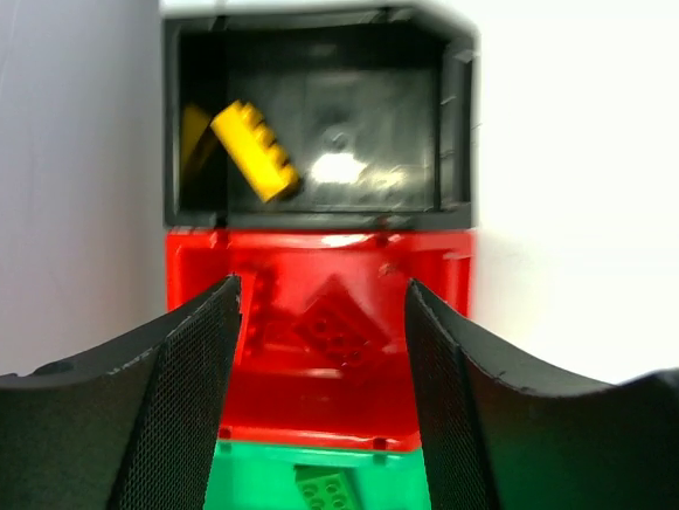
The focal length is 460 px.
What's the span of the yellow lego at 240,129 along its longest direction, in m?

around 0.067 m

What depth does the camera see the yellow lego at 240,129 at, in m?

around 0.295 m

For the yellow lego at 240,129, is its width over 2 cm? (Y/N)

Y

